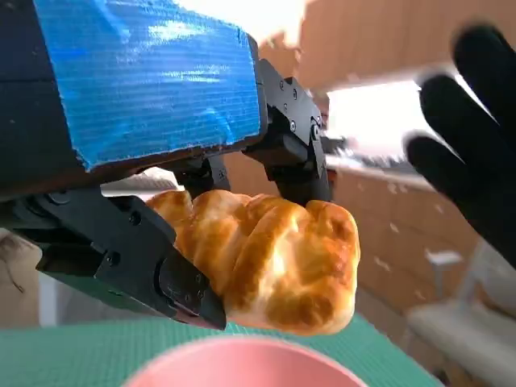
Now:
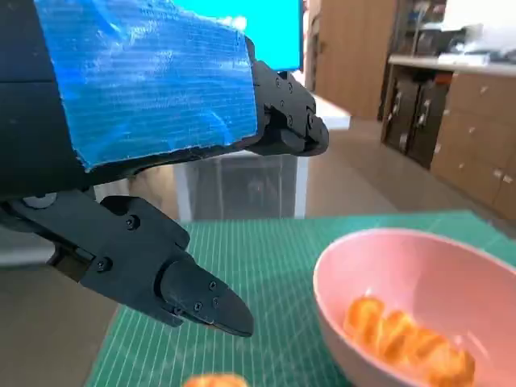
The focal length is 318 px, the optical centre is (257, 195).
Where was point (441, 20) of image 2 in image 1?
[326, 130]
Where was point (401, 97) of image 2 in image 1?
hidden
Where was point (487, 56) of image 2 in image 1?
[361, 161]
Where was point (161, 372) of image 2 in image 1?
out of view
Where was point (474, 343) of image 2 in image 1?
out of view
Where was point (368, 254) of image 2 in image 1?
[212, 372]
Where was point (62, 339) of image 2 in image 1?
out of view
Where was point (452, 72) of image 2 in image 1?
[336, 171]
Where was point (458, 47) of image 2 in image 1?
[340, 152]
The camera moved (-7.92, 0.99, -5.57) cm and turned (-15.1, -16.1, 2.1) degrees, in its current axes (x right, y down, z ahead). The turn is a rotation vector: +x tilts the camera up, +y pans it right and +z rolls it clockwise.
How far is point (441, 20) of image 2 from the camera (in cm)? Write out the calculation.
Same point in image 1: (326, 130)
Lens distortion: small
With the camera's turn undone = (326, 130) rotated by (15.1, 16.1, -2.1) degrees = (438, 16)
Disparity in y = 16 - 20 = -4 px, too small to triangulate
Depth by eye ≈ 266.1 cm
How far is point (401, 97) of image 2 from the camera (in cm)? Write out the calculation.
Same point in image 1: hidden, so can't triangulate
Depth by eye ≈ 283.5 cm
